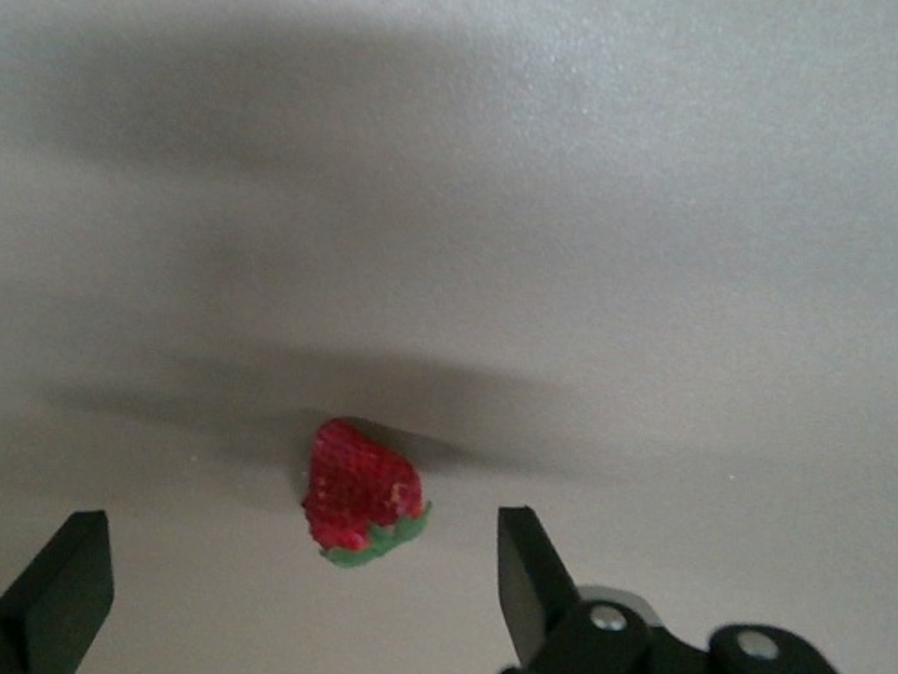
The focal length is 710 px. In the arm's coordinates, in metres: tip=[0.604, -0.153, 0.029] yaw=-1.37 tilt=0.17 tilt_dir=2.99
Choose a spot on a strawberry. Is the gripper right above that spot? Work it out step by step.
Strawberry: pixel (366, 505)
Where the gripper would land: (313, 482)
Offset right in the picture ≈ 0.014 m
Offset up in the picture ≈ -0.004 m
Picture right, in the arm's axes = (cos(yaw), sin(yaw)) = (cos(-1.37), sin(-1.37)) = (0.199, -0.980)
Picture up, in the arm's axes = (-sin(yaw), cos(yaw)) = (0.980, 0.199)
Move = offset right × picture right + offset up × picture up = 0.014 × (0.199, -0.980) + (-0.004) × (0.980, 0.199) = (-0.001, -0.015) m
New position = tip + move = (0.604, -0.153) + (-0.001, -0.015) = (0.603, -0.168) m
Length of the move = √((-0.001)² + (-0.015)²) = 0.015 m
Lined up (within 0.02 m)? 0.015 < 0.02, so yes
